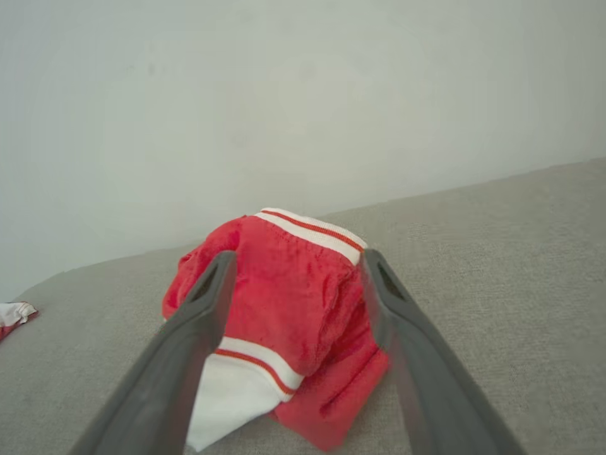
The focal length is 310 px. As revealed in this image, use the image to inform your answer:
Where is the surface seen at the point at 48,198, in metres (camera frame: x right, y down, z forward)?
(-0.577, -0.067, 0.696)

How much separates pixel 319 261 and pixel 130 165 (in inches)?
23.81

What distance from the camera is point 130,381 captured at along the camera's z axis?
2.43 inches

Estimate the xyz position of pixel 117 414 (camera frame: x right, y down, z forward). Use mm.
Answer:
(-35, 35, 55)

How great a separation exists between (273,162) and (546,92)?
1.504 ft

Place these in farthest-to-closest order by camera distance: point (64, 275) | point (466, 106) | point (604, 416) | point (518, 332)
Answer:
1. point (64, 275)
2. point (466, 106)
3. point (518, 332)
4. point (604, 416)

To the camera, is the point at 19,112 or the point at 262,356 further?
the point at 19,112

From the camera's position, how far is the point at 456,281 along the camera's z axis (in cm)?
24.1

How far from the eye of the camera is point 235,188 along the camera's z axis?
0.625 meters

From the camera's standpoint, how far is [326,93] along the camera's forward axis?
20.53 inches

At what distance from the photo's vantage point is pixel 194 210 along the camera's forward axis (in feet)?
2.169

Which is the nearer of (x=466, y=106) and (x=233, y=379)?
(x=233, y=379)

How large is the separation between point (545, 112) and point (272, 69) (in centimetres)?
44.5

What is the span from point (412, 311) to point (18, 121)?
32.75 inches

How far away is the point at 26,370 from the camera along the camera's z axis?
32.1 cm

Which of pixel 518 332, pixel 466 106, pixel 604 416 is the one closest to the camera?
pixel 604 416

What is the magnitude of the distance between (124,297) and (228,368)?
293mm

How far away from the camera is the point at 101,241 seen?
738mm

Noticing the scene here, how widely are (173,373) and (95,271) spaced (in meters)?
0.561

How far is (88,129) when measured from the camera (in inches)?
23.73

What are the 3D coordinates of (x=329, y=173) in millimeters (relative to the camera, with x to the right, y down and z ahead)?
(51, -101, 585)

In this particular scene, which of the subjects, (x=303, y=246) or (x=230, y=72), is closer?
(x=303, y=246)

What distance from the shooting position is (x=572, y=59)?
0.451 meters
